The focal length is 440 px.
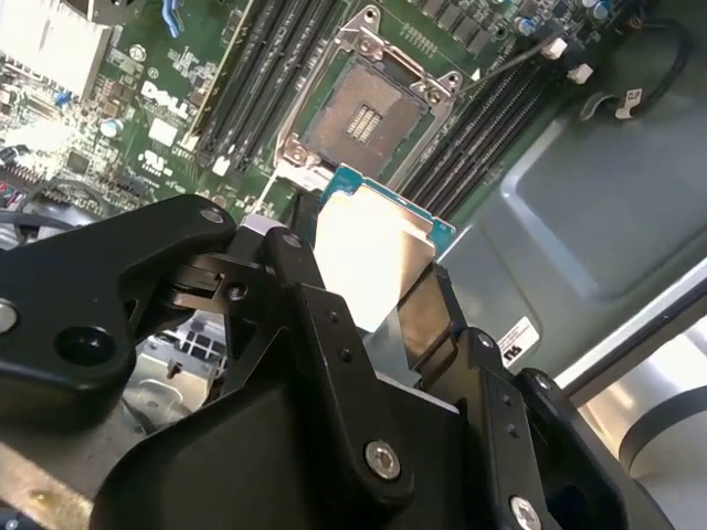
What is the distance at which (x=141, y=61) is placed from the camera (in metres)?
0.23

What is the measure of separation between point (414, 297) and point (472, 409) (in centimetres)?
6.1

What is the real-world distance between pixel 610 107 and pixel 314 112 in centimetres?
15.5

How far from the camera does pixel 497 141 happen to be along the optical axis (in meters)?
0.26

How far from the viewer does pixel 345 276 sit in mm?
144

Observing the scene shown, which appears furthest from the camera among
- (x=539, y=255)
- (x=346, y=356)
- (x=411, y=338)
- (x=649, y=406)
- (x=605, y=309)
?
(x=649, y=406)

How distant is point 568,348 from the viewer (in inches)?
6.67

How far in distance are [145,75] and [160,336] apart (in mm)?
180

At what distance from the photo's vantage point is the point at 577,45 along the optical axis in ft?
0.75

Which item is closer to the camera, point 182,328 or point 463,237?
point 463,237

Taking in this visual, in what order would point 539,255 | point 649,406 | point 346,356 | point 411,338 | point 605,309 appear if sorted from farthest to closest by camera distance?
point 649,406
point 539,255
point 605,309
point 411,338
point 346,356

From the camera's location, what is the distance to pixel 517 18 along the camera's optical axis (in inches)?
8.78

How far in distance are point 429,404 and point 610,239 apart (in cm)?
13.6

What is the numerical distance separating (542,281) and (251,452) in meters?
0.17

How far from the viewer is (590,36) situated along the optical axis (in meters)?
0.23

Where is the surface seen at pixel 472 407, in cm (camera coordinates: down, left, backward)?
(3.1, -2.5, -9.2)

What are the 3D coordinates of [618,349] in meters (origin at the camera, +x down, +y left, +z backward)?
(0.030, -0.092, -0.150)

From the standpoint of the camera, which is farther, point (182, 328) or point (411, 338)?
point (182, 328)

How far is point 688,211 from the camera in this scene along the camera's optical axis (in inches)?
6.20

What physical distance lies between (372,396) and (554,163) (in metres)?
0.21

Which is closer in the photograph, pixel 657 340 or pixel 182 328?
pixel 657 340

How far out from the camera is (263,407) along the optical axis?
70 mm

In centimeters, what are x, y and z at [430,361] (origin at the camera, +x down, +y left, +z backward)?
(2.9, -2.3, -12.9)
